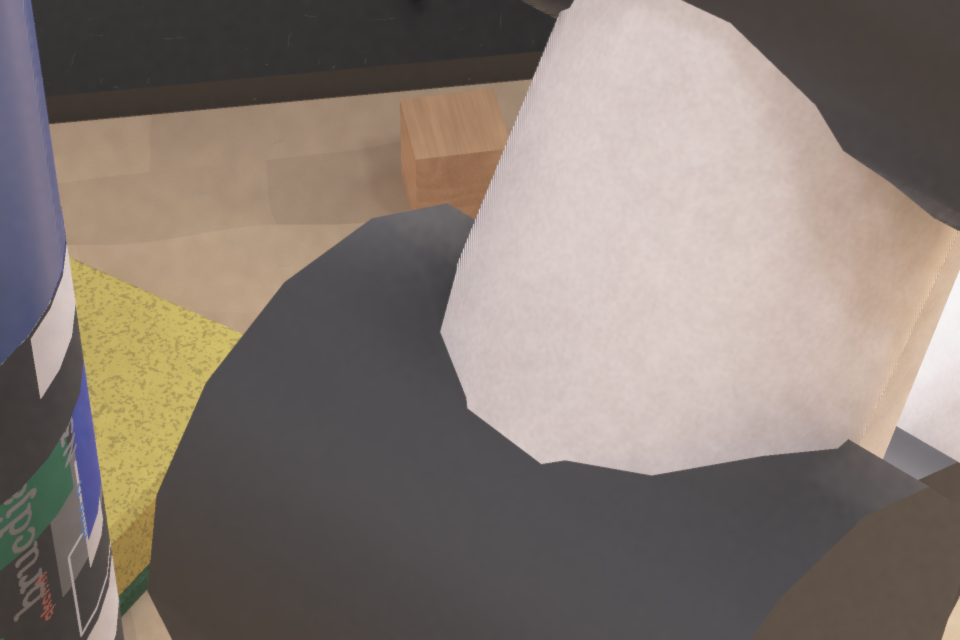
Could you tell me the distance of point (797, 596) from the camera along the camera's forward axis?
0.974ft

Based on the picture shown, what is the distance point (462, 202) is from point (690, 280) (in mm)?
341

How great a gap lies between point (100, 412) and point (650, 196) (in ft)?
0.927

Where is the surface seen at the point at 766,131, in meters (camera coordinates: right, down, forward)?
(0.033, -0.022, 0.295)

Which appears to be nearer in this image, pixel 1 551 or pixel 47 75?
pixel 1 551

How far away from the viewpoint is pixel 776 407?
0.306 meters

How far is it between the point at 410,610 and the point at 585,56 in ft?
0.231

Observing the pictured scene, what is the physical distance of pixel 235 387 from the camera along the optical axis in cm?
32.6

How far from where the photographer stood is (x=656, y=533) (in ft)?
0.986

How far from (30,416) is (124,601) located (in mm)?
155

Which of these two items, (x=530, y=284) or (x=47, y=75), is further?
(x=47, y=75)

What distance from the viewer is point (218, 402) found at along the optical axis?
1.072 ft

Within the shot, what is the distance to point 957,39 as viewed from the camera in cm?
27.2

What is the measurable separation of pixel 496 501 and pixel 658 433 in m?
0.021

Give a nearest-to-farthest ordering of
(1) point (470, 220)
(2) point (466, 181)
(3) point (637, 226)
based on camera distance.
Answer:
(3) point (637, 226) < (1) point (470, 220) < (2) point (466, 181)

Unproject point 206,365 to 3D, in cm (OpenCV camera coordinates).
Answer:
(-6.1, 1.0, 57.1)

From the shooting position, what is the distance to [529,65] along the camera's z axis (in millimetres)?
685

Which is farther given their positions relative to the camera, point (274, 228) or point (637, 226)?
point (274, 228)

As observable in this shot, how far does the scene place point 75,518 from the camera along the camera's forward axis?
429 millimetres

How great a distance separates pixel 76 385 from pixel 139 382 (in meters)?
0.148

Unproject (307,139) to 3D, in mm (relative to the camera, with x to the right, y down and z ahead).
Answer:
(-45, -47, 670)

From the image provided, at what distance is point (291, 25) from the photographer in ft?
2.264

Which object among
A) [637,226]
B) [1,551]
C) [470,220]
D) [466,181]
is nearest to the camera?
[637,226]
